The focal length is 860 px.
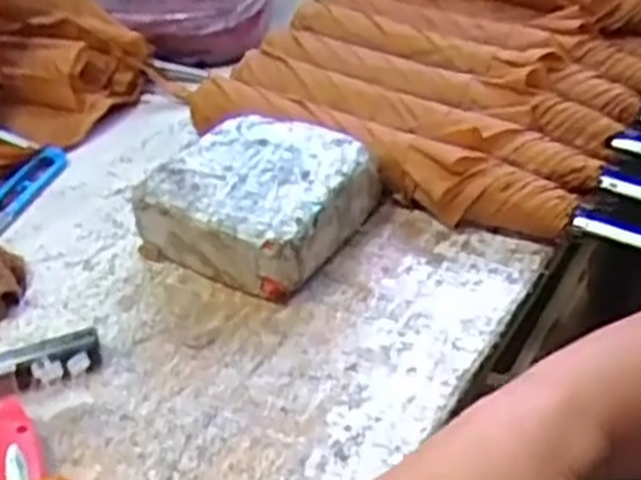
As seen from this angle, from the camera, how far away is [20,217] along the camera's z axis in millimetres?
601

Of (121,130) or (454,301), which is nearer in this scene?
(454,301)

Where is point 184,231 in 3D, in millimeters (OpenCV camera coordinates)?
(-83, -5, 522)

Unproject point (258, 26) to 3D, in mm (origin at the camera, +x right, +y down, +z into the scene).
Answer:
(-55, -191, 770)

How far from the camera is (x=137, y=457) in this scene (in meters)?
0.437

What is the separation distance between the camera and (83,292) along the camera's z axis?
54.1 centimetres

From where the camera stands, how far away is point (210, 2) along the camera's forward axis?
30.14 inches

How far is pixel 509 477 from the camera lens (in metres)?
0.268

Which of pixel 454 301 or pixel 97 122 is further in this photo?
pixel 97 122

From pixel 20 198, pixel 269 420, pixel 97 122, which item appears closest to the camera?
pixel 269 420

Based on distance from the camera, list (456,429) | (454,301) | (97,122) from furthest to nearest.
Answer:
(97,122) → (454,301) → (456,429)

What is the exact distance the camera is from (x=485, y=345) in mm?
477

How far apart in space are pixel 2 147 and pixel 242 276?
24.3 centimetres

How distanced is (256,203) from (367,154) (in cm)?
8.8

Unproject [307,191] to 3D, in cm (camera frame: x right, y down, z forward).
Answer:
(-0.8, -2.9, 51.6)

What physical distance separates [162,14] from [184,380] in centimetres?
39.5

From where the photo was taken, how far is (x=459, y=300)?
1.664 feet

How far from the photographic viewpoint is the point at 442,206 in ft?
1.802

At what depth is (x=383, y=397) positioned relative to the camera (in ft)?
1.482

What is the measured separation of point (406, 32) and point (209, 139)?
21.6 cm

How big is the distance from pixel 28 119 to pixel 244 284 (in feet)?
0.874

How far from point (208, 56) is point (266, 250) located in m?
0.328
